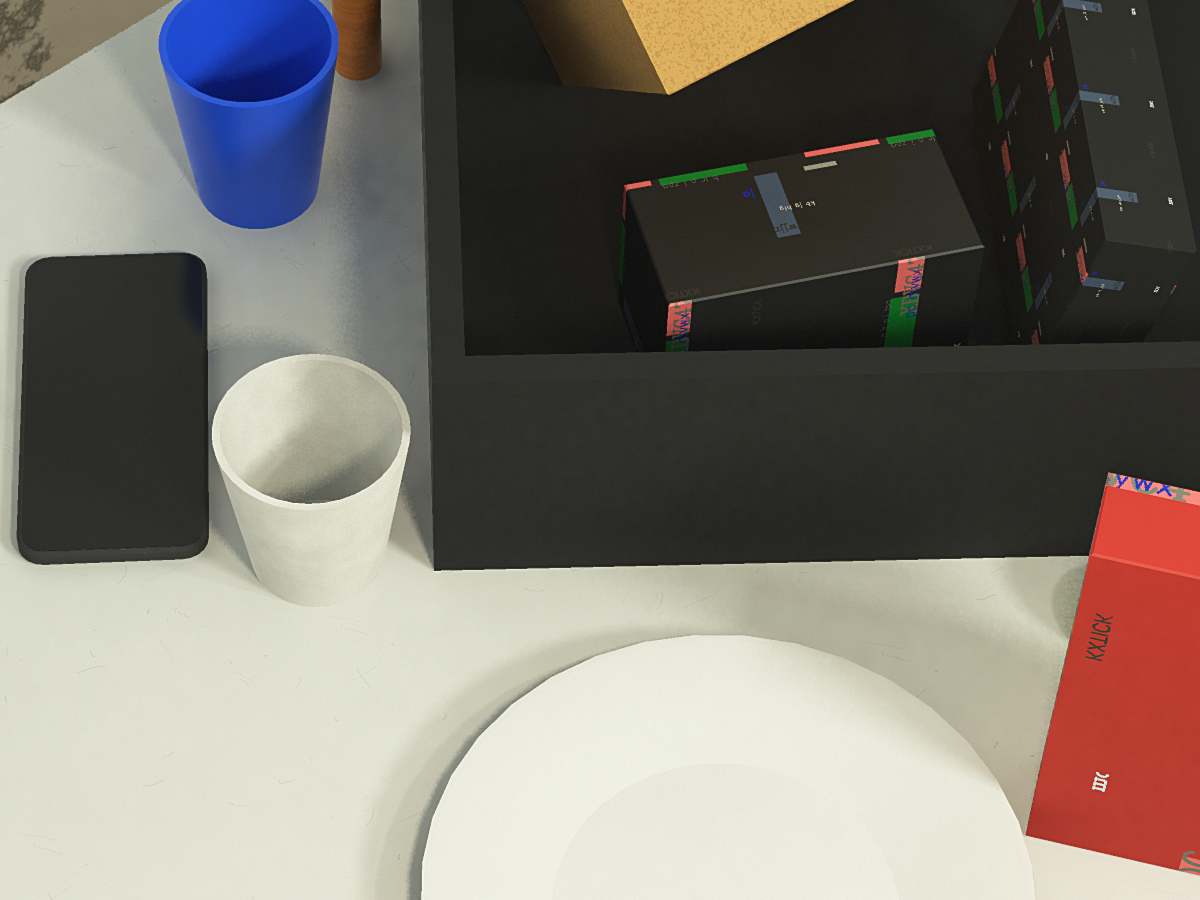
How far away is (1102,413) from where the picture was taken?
1.39 m

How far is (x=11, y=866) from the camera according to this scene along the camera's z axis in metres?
1.36

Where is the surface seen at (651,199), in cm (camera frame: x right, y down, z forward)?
(2.1, -10.2, 147.1)

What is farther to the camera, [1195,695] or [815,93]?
[815,93]

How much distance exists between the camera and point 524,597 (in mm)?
1443

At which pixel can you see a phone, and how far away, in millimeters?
[114, 409], 1485 millimeters

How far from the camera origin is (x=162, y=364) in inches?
59.06

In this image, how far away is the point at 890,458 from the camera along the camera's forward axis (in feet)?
4.61

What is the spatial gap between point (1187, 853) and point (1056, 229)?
27.0 centimetres

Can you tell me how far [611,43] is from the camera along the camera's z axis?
56.97 inches

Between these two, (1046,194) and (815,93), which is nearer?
(1046,194)

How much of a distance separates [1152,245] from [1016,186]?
0.12 m

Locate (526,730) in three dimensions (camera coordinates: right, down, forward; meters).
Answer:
(-0.028, 0.107, 1.384)

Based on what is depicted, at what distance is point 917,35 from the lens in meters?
1.64

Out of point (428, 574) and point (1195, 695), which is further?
point (428, 574)

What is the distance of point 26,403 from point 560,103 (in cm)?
28.2

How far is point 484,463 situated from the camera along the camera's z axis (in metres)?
1.40

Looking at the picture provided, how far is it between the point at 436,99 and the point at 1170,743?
0.39 metres

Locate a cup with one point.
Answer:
(252, 140)
